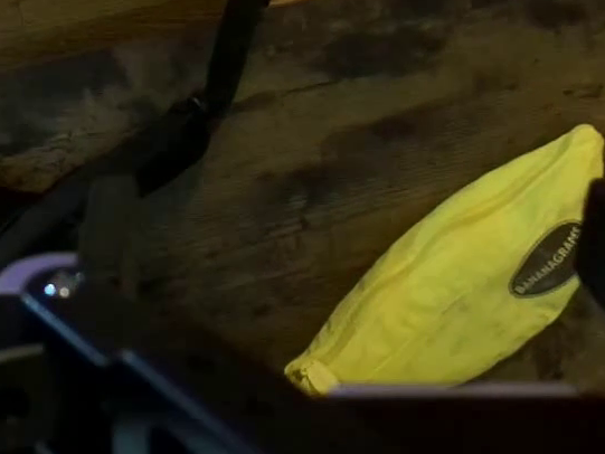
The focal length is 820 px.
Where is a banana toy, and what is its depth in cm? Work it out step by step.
Location: (440, 276)
Endpoints: (418, 222), (519, 349)
Apparent size = √((519 − 418)² + (349 − 222)²) = 162 px
True size ≈ 8.7 cm
Distance = focal length × true size / apparent size = 820 × 8.7 / 162 = 44.0 cm
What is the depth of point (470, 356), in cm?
44.6
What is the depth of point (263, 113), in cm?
48.0
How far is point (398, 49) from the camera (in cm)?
47.2
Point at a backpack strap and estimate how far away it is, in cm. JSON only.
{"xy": [236, 46], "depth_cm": 46.9}
